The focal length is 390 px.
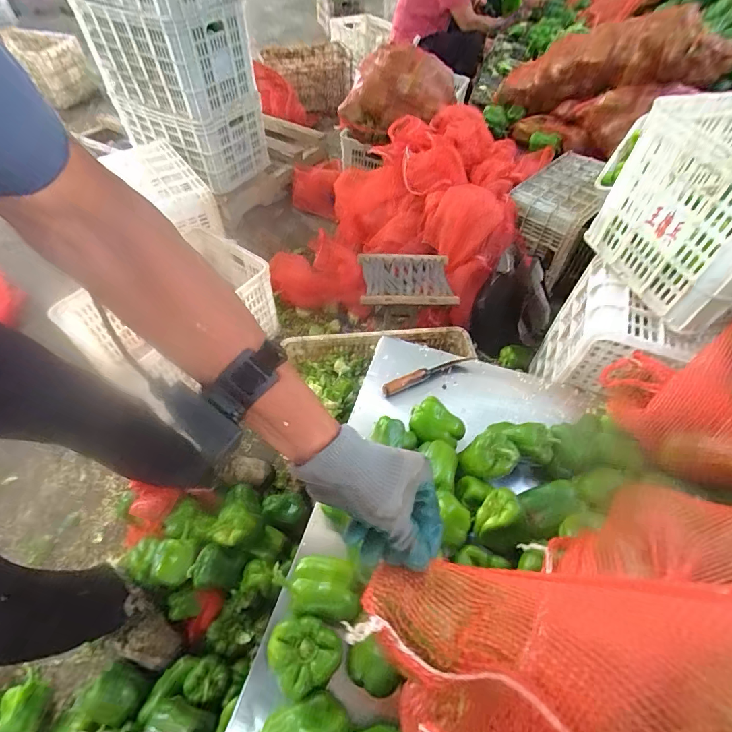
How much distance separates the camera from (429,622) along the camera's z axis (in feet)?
1.070

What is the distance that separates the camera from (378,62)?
1412mm

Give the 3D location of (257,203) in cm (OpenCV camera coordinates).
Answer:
(-48.9, -73.3, 178.5)

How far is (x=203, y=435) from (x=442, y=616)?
248mm

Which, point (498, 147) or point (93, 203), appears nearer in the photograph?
point (93, 203)

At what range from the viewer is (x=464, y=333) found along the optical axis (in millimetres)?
1068

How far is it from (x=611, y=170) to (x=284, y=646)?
4.886ft

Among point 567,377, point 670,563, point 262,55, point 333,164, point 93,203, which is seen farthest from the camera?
point 262,55

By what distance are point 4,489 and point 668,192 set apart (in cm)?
164.8

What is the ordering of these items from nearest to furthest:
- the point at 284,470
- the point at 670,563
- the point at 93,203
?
the point at 93,203 < the point at 670,563 < the point at 284,470

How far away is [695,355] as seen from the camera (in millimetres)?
704

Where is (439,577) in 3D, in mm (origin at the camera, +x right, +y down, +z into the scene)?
(66, 191, 356)

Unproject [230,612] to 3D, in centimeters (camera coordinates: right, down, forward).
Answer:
(-28.0, 51.0, 81.8)

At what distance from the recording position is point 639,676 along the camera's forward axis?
0.271m

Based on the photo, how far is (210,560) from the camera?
0.811 metres

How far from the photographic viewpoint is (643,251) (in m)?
0.802

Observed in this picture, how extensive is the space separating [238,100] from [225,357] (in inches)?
59.25

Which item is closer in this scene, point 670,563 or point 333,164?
point 670,563

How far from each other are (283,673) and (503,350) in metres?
1.054

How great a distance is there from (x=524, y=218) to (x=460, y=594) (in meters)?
1.298

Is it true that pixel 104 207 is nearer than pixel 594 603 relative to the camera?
Yes

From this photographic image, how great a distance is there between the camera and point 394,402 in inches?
32.15

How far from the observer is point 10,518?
3.164ft
